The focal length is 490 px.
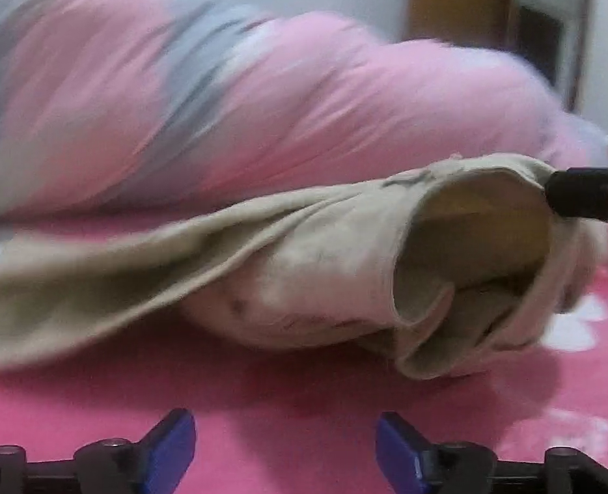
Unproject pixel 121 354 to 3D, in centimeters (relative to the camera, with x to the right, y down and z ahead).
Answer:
(-11.2, 6.4, 27.9)

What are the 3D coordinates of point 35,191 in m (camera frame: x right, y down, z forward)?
(-0.258, -0.061, 0.420)

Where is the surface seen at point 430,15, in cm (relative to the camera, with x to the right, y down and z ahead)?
(61.2, -113.3, 212.6)

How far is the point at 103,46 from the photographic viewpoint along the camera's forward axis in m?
0.40

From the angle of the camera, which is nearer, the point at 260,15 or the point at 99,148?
the point at 99,148

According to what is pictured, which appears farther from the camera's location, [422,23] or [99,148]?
[422,23]

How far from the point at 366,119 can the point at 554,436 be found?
0.40 m

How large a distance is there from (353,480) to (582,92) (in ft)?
7.04

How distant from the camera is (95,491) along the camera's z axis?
7.3 centimetres

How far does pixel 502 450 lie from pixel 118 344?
240mm

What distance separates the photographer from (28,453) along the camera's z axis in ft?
0.62

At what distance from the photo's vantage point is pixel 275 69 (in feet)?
1.60

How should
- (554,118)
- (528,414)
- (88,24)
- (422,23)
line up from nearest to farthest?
(528,414) < (88,24) < (554,118) < (422,23)

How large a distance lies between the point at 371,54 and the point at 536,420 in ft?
1.53

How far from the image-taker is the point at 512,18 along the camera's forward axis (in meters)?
2.37

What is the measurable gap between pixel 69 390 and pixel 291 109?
0.37m

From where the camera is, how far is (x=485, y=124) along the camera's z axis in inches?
25.59

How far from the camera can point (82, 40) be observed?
382mm

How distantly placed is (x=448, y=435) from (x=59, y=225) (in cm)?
42.1

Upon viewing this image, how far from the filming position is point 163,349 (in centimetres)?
29.0

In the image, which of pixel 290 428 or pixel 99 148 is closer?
pixel 290 428

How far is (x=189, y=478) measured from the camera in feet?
0.65

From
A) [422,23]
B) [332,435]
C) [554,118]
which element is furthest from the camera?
[422,23]
